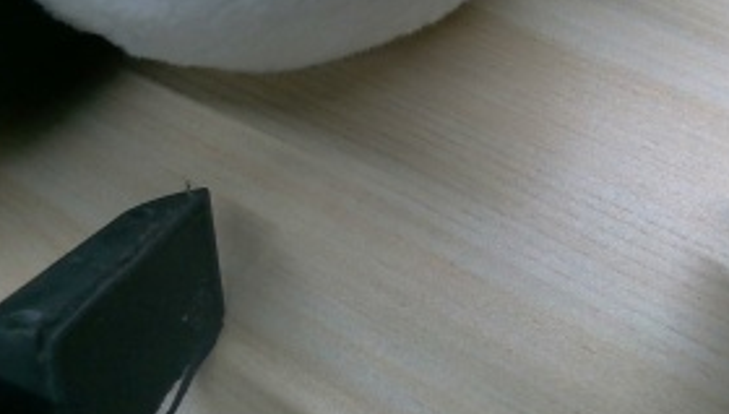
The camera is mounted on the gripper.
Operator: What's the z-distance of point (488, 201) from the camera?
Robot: 11.9 cm
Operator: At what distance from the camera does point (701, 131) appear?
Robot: 11.6 cm
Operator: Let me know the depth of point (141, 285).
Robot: 7.5 cm
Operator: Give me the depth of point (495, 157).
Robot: 12.3 cm
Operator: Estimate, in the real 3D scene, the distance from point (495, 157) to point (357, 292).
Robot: 4.2 cm
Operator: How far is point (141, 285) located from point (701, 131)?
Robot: 11.2 cm
